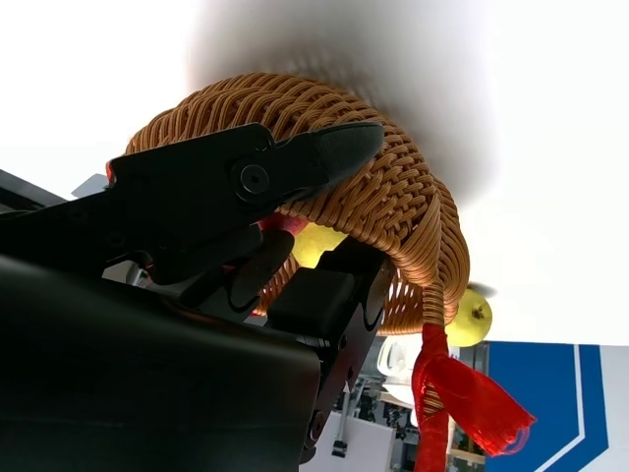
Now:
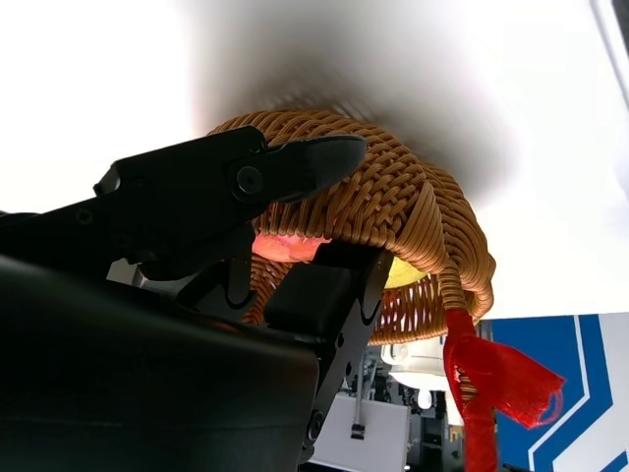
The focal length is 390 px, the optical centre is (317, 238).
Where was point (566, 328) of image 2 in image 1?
[566, 360]
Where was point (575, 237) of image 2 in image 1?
[601, 255]
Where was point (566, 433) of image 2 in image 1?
[557, 471]
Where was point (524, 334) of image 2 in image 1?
[521, 365]
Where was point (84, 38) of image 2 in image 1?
out of view
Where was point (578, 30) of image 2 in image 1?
out of view
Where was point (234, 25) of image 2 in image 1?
out of view
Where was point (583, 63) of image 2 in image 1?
out of view
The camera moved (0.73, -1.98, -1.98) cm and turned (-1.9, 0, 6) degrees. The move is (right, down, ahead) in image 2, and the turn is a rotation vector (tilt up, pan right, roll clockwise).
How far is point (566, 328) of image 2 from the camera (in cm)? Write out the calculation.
In image 1: (566, 360)
Lens distortion: small
With the camera's turn undone = (566, 360) rotated by (1.9, 0, -6) degrees = (574, 320)
Shift in x = 574 - 566 = 8 px, too small to triangulate
Estimated depth: about 101.8 cm
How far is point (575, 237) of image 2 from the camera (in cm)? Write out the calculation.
In image 1: (601, 255)
Lens distortion: small
With the camera's turn undone = (601, 255) rotated by (1.9, 0, -6) degrees = (601, 212)
Shift in x = 601 - 575 = 26 px
Pixels from centre = 601 - 317 = 284 px
Depth = (focal length * move right - pixels from centre * move ahead) / shift = (390 * 0.73 - 284 * (-1.98)) / 26 = (284.7 - (-562.32)) / 26 = 847.02 / 26 = 32.6 cm
